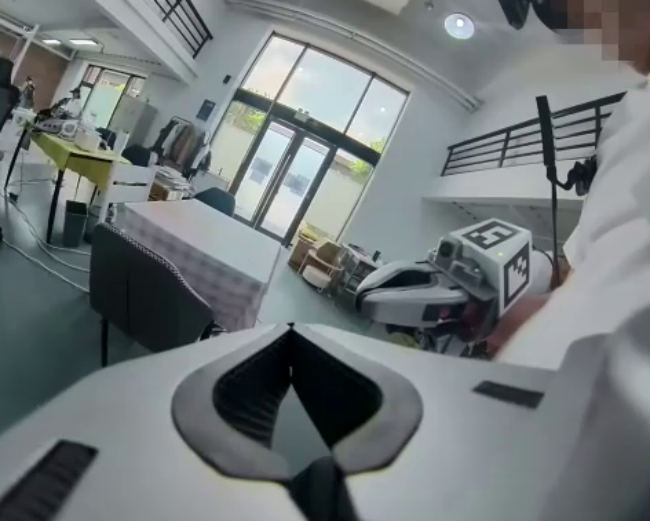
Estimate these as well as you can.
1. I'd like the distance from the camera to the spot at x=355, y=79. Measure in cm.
about 367 cm
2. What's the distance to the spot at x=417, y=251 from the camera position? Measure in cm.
about 452 cm
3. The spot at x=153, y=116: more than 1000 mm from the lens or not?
yes
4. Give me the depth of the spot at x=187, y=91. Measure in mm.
about 3008 mm
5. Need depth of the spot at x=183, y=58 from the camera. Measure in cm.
about 231 cm
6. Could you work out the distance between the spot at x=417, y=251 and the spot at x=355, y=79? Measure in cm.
about 413 cm
